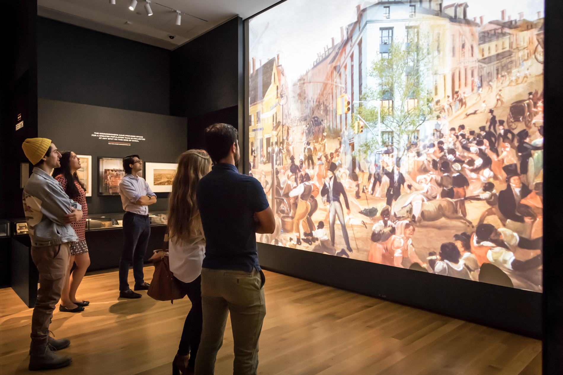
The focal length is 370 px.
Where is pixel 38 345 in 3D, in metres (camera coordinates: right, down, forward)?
(-1.76, 1.14, 2.67)

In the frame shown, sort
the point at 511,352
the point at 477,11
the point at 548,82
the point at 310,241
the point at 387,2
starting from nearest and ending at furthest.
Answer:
the point at 548,82 < the point at 511,352 < the point at 477,11 < the point at 387,2 < the point at 310,241

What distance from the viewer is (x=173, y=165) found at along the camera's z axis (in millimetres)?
7430

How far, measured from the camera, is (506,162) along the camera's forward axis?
136 inches

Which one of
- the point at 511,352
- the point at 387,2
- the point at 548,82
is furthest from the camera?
the point at 387,2

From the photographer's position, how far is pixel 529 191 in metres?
3.34

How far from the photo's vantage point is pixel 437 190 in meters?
3.94

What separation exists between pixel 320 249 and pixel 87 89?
535cm

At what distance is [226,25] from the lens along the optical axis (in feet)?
22.0

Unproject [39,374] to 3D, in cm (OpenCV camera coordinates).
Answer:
(-174, 134, 265)

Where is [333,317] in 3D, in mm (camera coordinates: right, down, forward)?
(545, 1373, 3891)

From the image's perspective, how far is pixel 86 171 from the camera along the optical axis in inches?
246

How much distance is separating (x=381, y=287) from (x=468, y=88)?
246cm

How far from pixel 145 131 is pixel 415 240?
17.2 feet

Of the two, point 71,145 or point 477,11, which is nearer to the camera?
point 477,11

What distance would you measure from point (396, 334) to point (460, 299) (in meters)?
0.91

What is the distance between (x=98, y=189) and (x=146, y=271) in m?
1.71

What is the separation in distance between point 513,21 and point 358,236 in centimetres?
280

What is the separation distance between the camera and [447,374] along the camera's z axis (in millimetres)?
2672

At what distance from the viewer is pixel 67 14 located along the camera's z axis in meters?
6.37

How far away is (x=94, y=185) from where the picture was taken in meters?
6.40

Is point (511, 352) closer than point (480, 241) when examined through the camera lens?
Yes

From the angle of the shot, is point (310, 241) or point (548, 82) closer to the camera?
point (548, 82)
